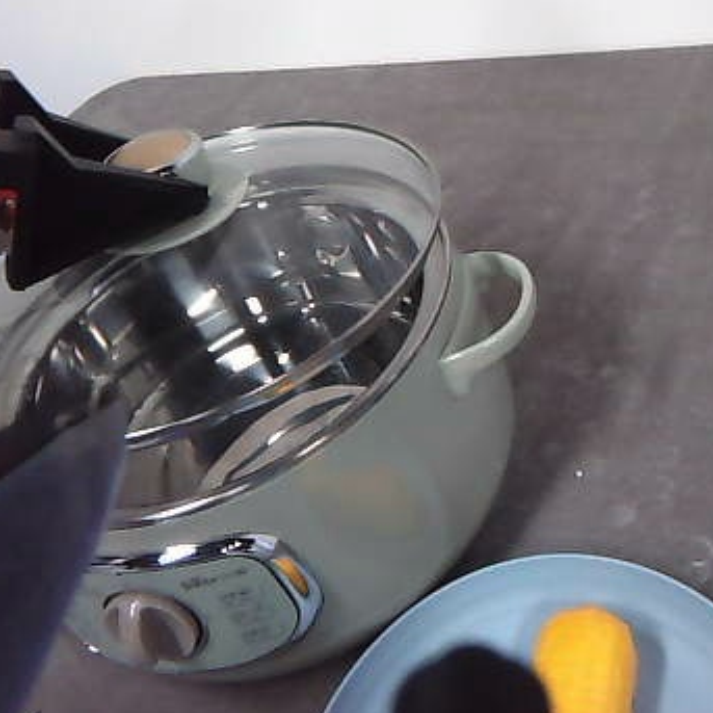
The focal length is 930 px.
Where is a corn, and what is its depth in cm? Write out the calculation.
Position in the image: (587, 662)
Edge pixels: (535, 666), (637, 666)
Apparent span = 637 − 535 = 102 px
Physical span ≈ 4.0 cm
Depth = focal length × physical span / apparent span = 930 × 4.0 / 102 = 36.5 cm
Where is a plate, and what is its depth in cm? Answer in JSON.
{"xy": [705, 674], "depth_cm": 38.0}
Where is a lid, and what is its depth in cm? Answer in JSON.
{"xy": [194, 325], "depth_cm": 51.8}
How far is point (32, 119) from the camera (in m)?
0.39
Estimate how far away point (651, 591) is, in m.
0.40
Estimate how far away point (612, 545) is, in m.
0.45
